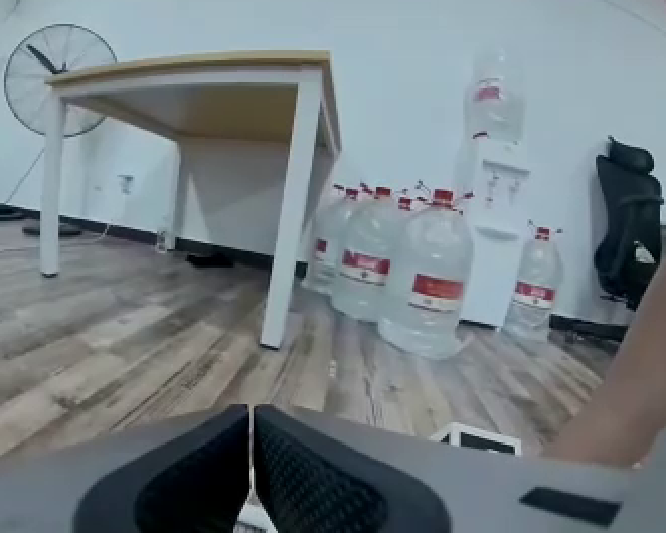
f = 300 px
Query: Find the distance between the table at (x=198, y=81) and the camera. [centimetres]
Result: 65
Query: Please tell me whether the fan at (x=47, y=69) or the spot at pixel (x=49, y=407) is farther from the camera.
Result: fan at (x=47, y=69)
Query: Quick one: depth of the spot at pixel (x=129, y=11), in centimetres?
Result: 141
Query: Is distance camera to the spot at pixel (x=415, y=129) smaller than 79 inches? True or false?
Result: True
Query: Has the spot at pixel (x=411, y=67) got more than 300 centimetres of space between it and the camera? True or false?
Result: False
